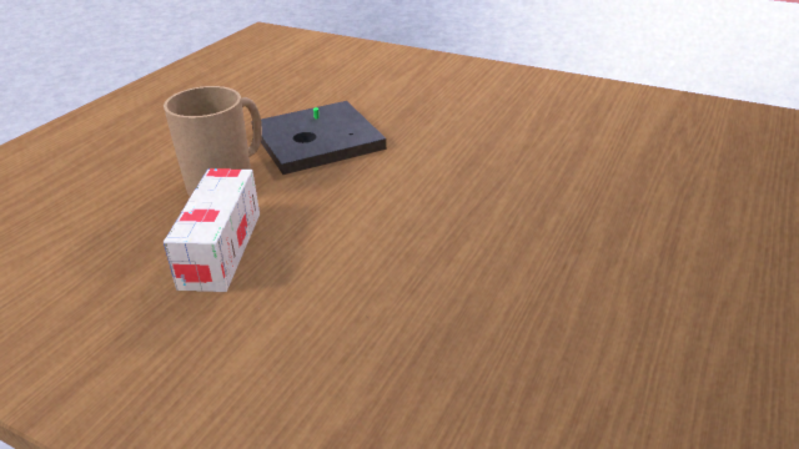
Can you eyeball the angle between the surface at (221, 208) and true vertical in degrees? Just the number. 90
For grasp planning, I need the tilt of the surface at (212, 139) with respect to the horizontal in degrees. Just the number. 89
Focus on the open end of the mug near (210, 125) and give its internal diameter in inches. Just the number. 3
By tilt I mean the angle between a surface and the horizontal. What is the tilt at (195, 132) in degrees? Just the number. 89
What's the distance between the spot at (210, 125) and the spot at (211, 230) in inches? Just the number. 5
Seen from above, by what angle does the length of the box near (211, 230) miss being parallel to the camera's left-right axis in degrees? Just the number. 86
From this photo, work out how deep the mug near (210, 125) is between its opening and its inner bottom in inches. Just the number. 4
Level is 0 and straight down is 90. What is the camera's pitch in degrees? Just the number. 35
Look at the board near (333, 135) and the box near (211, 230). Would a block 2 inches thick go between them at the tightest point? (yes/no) yes
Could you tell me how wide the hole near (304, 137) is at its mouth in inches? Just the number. 1
